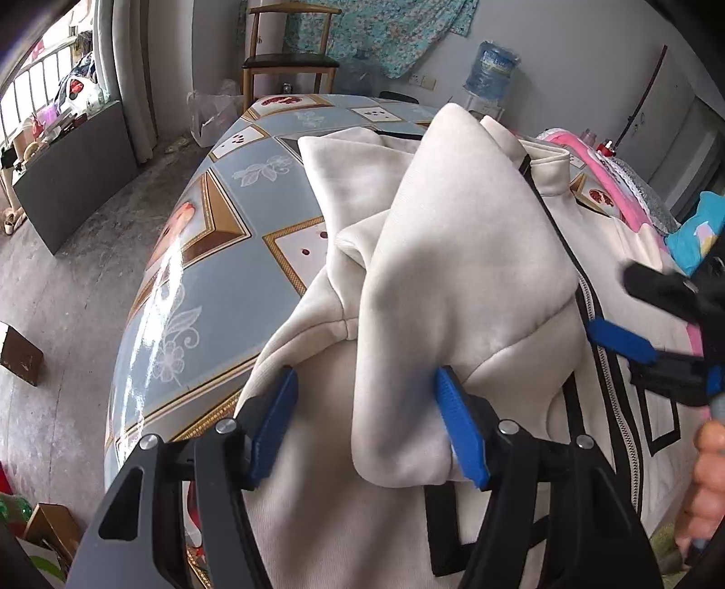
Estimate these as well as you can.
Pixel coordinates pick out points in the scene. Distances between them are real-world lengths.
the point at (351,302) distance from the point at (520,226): 0.089m
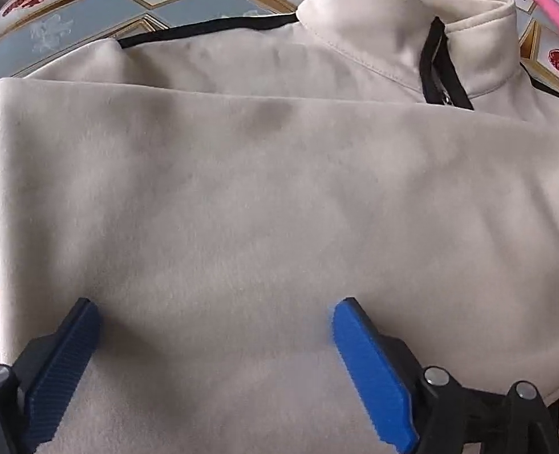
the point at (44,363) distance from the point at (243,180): 0.099m
